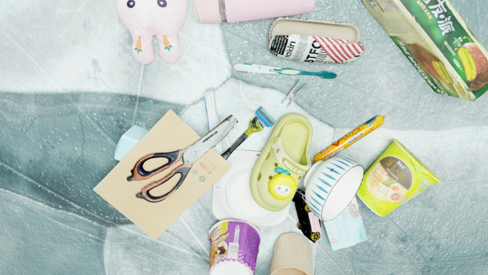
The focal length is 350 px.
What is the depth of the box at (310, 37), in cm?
61.2
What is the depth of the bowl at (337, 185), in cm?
61.3
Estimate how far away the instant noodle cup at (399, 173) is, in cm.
66.4
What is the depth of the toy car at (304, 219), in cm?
70.1
